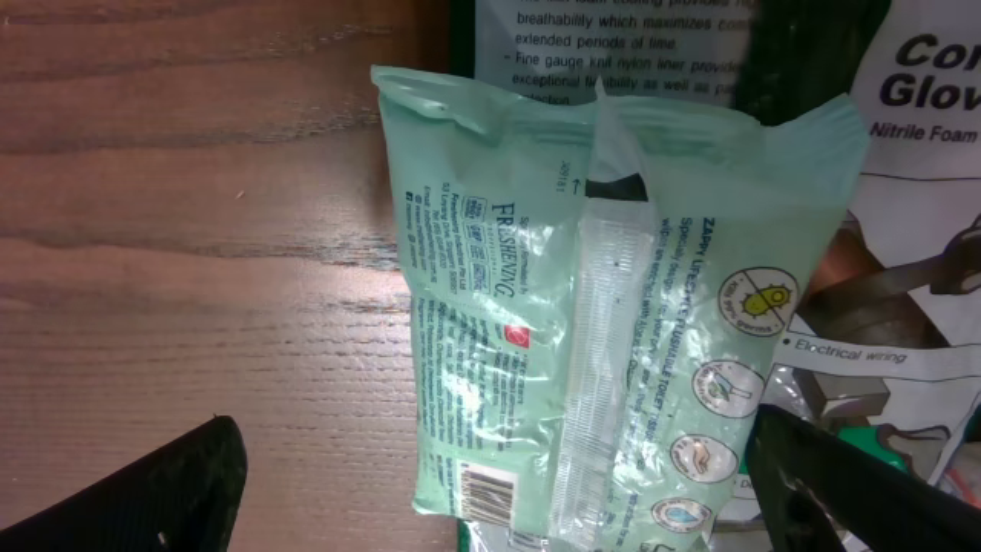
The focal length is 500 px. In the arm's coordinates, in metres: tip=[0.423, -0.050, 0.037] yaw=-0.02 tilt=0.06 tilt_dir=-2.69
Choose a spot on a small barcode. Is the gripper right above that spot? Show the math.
Small barcode: pixel (488, 494)
Where the gripper would land: (490, 394)
Gap right in the picture ≈ 0.000 m
Gap up in the picture ≈ -0.036 m
Picture right, in the arm's axes = (cos(yaw), sin(yaw)) = (cos(-0.02), sin(-0.02)) = (1.000, -0.020)
Picture up, in the arm's axes = (-sin(yaw), cos(yaw)) = (0.020, 1.000)
Move = gap right · picture right + gap up · picture up = 0.000 · (1.000, -0.020) + (-0.036) · (0.020, 1.000) = (-0.001, -0.036) m
New position = tip + move = (0.423, -0.050) + (-0.001, -0.036) = (0.422, -0.086) m
Distance to move = √((-0.001)² + (-0.036)²) = 0.036 m
Lined up (within 0.02 m)? 0.036 ≥ 0.02, so no
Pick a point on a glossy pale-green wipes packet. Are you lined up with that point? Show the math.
Glossy pale-green wipes packet: pixel (506, 307)
Where the gripper would land: (490, 394)
Gap right in the picture ≈ 0.004 m
Gap up in the picture ≈ 0.024 m
Picture right, in the arm's axes = (cos(yaw), sin(yaw)) = (cos(-0.02), sin(-0.02)) = (1.000, -0.020)
Picture up, in the arm's axes = (-sin(yaw), cos(yaw)) = (0.020, 1.000)
Move = gap right · picture right + gap up · picture up = 0.004 · (1.000, -0.020) + 0.024 · (0.020, 1.000) = (0.004, 0.024) m
New position = tip + move = (0.423, -0.050) + (0.004, 0.024) = (0.427, -0.026) m
Distance to move = √(0.004² + 0.024²) = 0.024 m
Lined up (within 0.02 m)? 0.024 ≥ 0.02, so no
